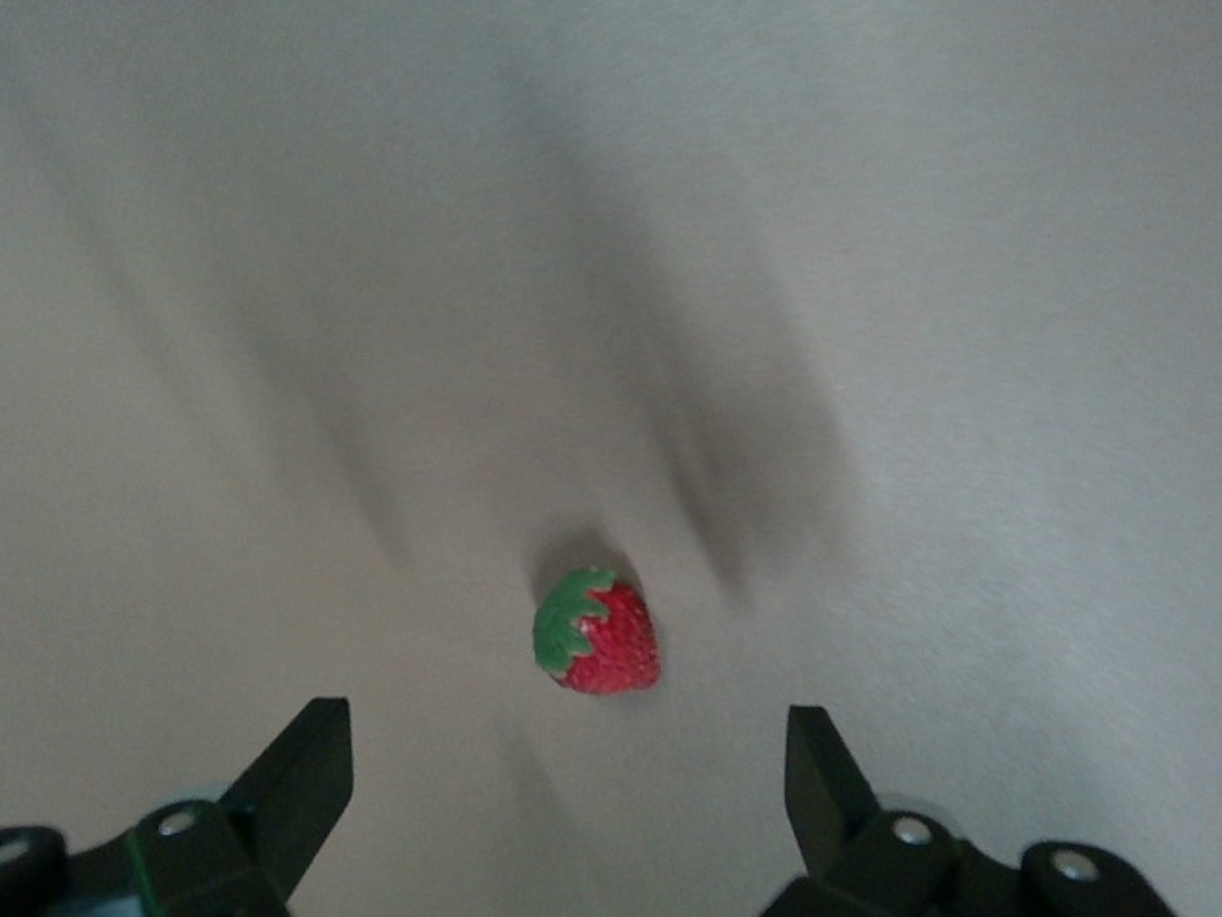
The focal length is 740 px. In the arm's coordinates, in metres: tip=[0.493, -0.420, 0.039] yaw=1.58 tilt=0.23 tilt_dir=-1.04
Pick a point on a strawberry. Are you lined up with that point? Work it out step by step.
Strawberry: pixel (596, 644)
Going straight down, the gripper lands at: (593, 698)
Gap right in the picture: about 0.001 m
Gap up in the picture: about 0.015 m
Picture right, in the arm's axes = (cos(yaw), sin(yaw)) = (cos(1.58), sin(1.58)) = (-0.009, 1.000)
Picture up, in the arm's axes = (-sin(yaw), cos(yaw)) = (-1.000, -0.009)
Move = gap right * picture right + gap up * picture up = 0.001 * (-0.009, 1.000) + 0.015 * (-1.000, -0.009) = (-0.015, 0.001) m
Goal = tip + move = (0.493, -0.420) + (-0.015, 0.001) = (0.478, -0.419) m
Length of the move = sqrt((-0.015)^2 + 0.001^2) = 0.015 m
Lined up (within 0.02 m)? 0.015 < 0.02, so yes
